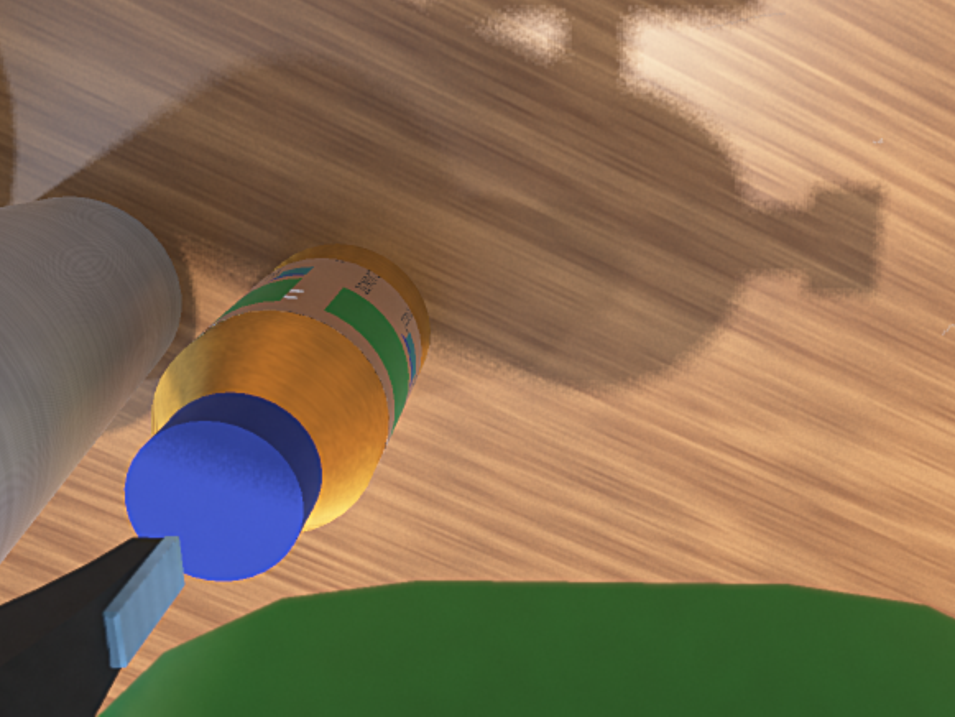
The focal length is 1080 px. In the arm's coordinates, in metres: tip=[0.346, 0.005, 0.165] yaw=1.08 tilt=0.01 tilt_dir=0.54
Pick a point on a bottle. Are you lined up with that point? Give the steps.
Bottle: pixel (280, 411)
Spot straight below the gripper: (601, 229)
Offset right in the picture ~ -0.056 m
Offset up in the picture ~ -0.014 m
Picture right, in the arm's axes = (cos(yaw), sin(yaw)) = (cos(1.08), sin(1.08)) = (0.471, 0.882)
Picture up, in the arm's axes = (-sin(yaw), cos(yaw)) = (-0.882, 0.471)
Move = offset right * picture right + offset up * picture up = -0.056 * (0.471, 0.882) + (-0.014) * (-0.882, 0.471) = (-0.014, -0.056) m
Target = tip + move = (0.346, 0.005) + (-0.014, -0.056) = (0.332, -0.051) m
Length of the move = sqrt((-0.014)**2 + (-0.056)**2) = 0.058 m
Lined up (within 0.02 m)? 0.058 >= 0.02, so no
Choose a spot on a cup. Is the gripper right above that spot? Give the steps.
Cup: pixel (17, 374)
Spot straight below the gripper: (601, 229)
Offset right in the picture ~ -0.098 m
Offset up in the picture ~ -0.006 m
Picture right, in the arm's axes = (cos(yaw), sin(yaw)) = (cos(1.08), sin(1.08)) = (0.471, 0.882)
Picture up, in the arm's axes = (-sin(yaw), cos(yaw)) = (-0.882, 0.471)
Move = offset right * picture right + offset up * picture up = -0.098 * (0.471, 0.882) + (-0.006) * (-0.882, 0.471) = (-0.041, -0.089) m
Target = tip + move = (0.346, 0.005) + (-0.041, -0.089) = (0.305, -0.084) m
Length of the move = sqrt((-0.041)**2 + (-0.089)**2) = 0.098 m
Lined up (within 0.02 m)? 0.098 >= 0.02, so no
